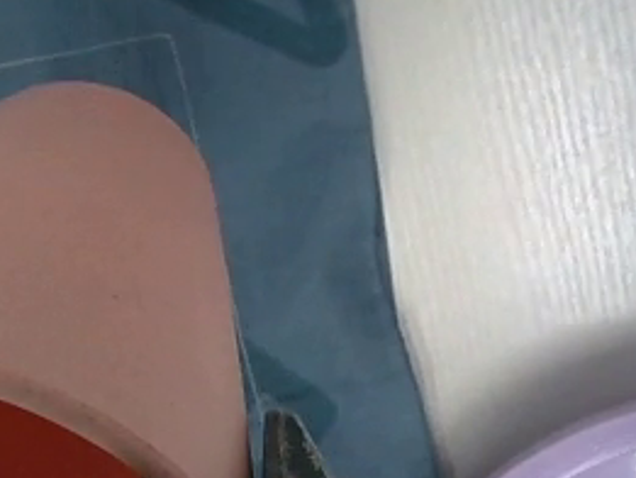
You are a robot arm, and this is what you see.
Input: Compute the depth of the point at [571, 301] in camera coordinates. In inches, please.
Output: 11.4 in
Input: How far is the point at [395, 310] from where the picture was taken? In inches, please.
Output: 11.4 in
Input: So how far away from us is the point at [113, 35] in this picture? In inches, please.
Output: 10.3 in
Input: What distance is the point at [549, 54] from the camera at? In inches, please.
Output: 10.4 in
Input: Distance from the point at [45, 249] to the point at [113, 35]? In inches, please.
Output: 5.8 in
